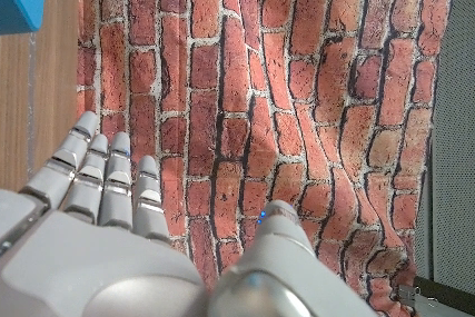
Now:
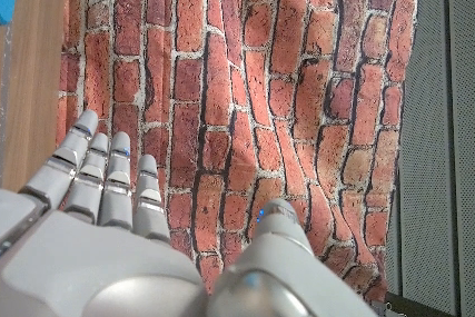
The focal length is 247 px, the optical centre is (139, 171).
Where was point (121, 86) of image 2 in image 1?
[137, 77]
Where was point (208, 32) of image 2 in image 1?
[224, 16]
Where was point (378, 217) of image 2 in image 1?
[407, 199]
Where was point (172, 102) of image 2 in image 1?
[189, 91]
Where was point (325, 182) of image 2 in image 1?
[349, 166]
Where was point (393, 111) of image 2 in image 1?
[425, 88]
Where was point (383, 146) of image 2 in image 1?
[413, 125]
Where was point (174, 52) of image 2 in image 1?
[189, 39]
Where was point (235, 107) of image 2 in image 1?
[253, 92]
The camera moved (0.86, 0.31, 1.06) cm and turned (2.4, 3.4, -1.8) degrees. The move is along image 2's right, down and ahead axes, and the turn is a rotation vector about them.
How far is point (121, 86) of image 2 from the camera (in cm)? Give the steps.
Same point in image 1: (137, 77)
Lens distortion: small, but non-square pixels can throw off triangulation
Depth ≈ 55.8 cm
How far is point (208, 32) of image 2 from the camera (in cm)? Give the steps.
Same point in image 1: (224, 16)
Lens distortion: small, but non-square pixels can throw off triangulation
Depth ≈ 54.6 cm
